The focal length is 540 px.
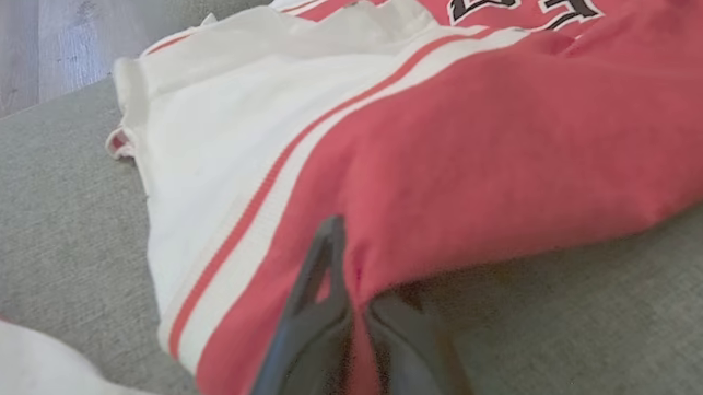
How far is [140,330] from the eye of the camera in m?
0.145

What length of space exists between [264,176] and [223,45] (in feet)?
0.293

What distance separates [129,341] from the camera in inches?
5.64

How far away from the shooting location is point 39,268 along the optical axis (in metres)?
0.170

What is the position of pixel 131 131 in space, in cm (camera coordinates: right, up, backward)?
(-7.4, 2.2, -18.0)

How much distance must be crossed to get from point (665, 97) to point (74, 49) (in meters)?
1.265

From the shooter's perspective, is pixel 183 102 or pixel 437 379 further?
pixel 183 102

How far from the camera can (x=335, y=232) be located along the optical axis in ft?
0.326

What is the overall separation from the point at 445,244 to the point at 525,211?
2.2cm

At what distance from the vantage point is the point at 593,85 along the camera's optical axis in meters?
0.137

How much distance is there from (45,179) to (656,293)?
211 millimetres

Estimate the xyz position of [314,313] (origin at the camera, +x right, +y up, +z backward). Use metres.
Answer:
(-0.006, -0.018, -0.081)

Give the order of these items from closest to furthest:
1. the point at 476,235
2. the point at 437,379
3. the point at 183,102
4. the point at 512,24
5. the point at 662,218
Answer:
the point at 437,379
the point at 476,235
the point at 662,218
the point at 183,102
the point at 512,24

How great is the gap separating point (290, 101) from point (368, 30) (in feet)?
0.182

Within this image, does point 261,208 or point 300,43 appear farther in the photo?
point 300,43

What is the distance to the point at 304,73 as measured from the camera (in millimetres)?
165

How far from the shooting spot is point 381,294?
0.089 m

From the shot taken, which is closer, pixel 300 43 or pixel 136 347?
pixel 136 347

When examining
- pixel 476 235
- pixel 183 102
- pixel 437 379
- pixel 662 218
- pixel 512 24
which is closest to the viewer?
pixel 437 379

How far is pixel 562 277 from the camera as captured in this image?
0.131 metres

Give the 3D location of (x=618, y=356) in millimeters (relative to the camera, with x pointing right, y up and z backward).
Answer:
(59, -35, -117)

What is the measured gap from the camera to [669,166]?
12.8 centimetres
